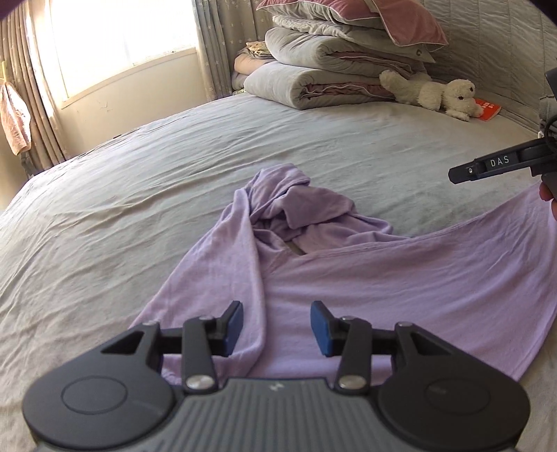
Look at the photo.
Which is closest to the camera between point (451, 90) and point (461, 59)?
Point (451, 90) is closest.
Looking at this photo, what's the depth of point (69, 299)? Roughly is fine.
Its depth is about 9 in.
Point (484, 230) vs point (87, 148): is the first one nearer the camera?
Yep
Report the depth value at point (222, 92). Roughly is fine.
The depth is 79 in.
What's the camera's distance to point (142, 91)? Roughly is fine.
Somewhere near 72 in.
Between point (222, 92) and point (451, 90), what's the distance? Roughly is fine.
79 in
